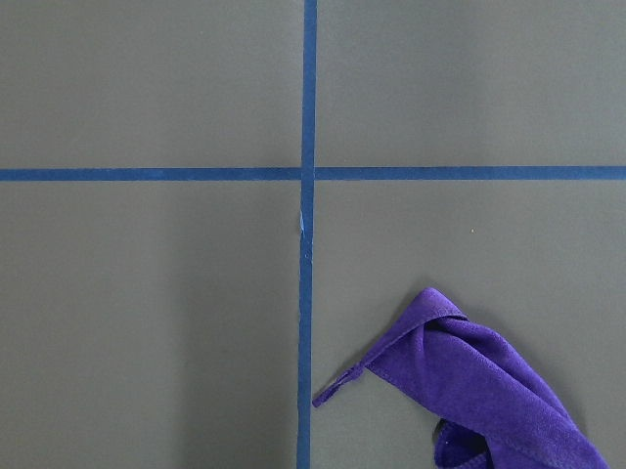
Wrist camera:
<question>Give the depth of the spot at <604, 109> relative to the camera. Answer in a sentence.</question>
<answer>The spot at <604, 109> sits about 33.5 cm away.</answer>
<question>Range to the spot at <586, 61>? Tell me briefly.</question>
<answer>Around 33.7 cm.</answer>
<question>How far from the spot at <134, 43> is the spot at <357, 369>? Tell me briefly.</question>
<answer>About 31.2 cm, straight-line.</answer>
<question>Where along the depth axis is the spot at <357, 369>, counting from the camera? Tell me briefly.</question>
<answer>Approximately 33.4 cm.</answer>
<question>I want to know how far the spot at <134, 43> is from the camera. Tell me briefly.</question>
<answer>Somewhere near 36.5 cm.</answer>
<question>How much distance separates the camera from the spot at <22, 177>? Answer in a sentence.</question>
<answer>That's 37.0 cm.</answer>
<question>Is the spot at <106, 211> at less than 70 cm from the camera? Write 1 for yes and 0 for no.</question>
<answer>1</answer>
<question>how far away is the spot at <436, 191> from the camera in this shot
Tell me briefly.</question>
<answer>Around 34.3 cm.</answer>
